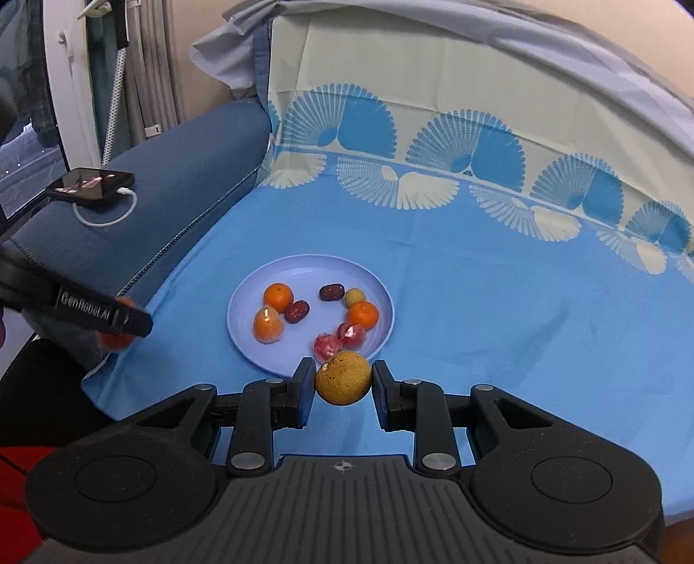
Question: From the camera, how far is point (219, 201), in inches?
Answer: 22.2 inches

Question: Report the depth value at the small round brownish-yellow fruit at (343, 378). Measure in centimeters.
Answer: 12.3 centimeters

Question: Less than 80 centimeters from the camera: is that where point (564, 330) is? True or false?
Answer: true

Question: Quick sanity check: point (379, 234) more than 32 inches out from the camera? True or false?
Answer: false

